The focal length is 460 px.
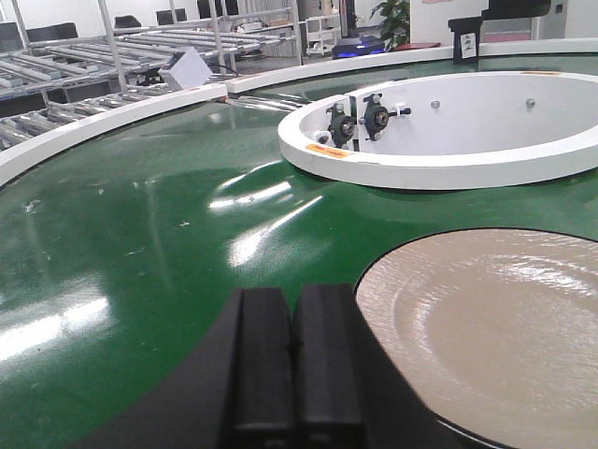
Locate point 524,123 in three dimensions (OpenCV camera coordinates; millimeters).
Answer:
(511, -180, 1011)

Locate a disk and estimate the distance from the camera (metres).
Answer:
(495,318), 0.309 metres

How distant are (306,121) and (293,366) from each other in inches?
32.40

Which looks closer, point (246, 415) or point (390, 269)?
point (246, 415)

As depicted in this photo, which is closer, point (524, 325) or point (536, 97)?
point (524, 325)

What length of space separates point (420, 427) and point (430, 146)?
1.099 m

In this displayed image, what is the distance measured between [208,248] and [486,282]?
280 mm

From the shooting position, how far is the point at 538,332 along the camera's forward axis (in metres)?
0.290

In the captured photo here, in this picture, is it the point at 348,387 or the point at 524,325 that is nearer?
the point at 348,387

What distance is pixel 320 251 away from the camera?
46.6 centimetres

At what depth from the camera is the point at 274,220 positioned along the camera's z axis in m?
0.546

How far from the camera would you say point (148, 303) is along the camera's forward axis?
0.411m

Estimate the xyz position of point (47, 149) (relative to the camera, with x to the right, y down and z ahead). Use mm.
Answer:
(-496, -115, 951)

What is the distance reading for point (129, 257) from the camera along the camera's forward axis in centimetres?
50.0

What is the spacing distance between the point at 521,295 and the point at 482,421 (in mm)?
120

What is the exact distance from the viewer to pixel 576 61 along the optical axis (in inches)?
49.44

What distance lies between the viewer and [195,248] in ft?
1.649

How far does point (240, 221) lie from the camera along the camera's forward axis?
0.555 meters
